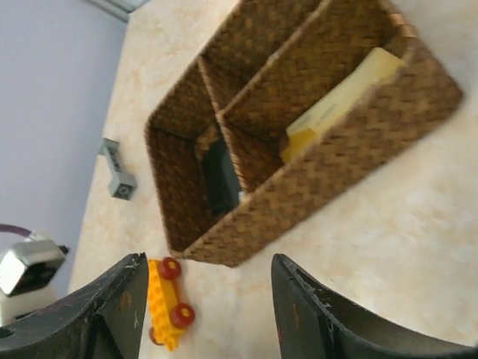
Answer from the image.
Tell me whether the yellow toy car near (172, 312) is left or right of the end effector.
Left.
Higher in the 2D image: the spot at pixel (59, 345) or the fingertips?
The fingertips.
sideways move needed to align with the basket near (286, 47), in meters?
0.060 meters to the right.
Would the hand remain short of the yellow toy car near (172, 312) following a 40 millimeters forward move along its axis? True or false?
True.
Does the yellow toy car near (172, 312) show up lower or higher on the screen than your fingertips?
Lower.
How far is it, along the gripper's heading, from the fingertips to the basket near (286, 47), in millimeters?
Approximately 209 millimeters.
